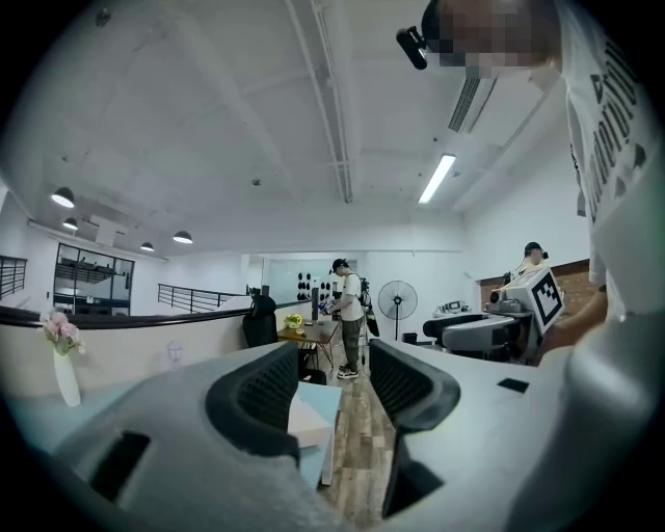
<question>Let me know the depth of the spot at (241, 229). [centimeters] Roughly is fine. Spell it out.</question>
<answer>Four hundred fourteen centimetres</answer>
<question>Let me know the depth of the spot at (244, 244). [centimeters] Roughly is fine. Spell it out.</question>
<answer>Four hundred six centimetres</answer>
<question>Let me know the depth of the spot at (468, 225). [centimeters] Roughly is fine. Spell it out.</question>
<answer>Two hundred ninety-seven centimetres</answer>
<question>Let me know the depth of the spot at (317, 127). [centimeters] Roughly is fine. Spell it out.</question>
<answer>One hundred ninety-four centimetres</answer>
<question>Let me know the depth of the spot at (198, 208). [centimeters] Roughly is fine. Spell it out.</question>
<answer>Three hundred ninety-nine centimetres</answer>
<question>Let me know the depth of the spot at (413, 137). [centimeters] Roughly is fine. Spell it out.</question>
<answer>One hundred eighty-four centimetres</answer>
